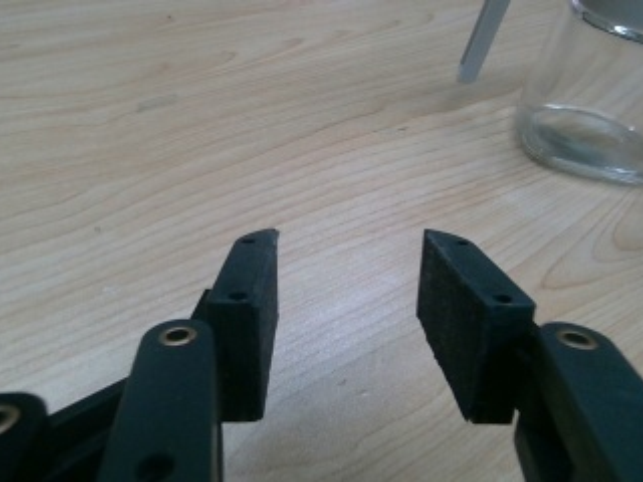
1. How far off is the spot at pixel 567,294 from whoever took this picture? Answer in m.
0.167m
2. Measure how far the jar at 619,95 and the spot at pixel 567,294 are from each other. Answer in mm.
89mm
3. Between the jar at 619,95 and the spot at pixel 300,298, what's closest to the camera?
the spot at pixel 300,298
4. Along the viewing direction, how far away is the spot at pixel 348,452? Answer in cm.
12.3cm
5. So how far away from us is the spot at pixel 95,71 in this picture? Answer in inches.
9.9in
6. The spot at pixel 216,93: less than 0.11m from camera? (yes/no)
no
